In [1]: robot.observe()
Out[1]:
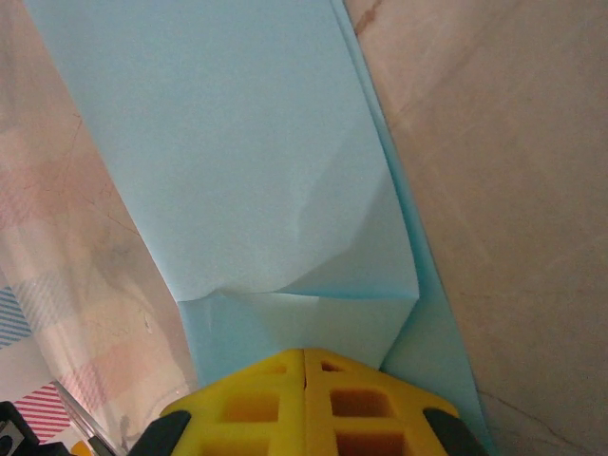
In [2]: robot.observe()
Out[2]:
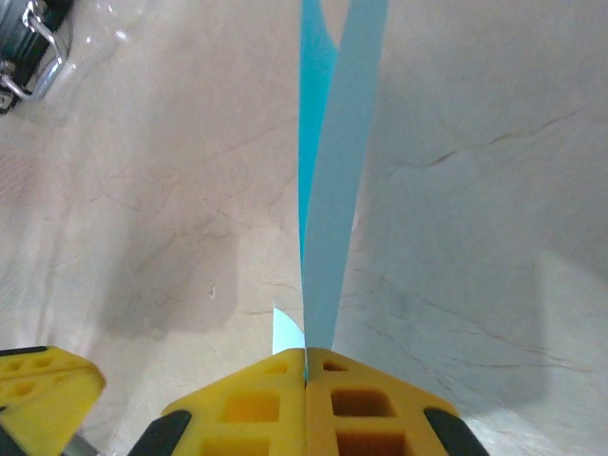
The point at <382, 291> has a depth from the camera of 16.9 cm.
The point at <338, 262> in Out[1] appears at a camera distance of 7.4 cm.
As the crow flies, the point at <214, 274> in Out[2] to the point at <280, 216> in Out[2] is 6.6 cm.
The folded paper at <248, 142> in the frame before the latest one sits 8.0 cm from the camera.
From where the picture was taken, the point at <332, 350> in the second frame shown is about 18.5 cm away.
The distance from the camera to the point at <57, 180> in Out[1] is 19.1 cm.
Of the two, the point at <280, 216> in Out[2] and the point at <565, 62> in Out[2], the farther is the point at <280, 216> in Out[2].
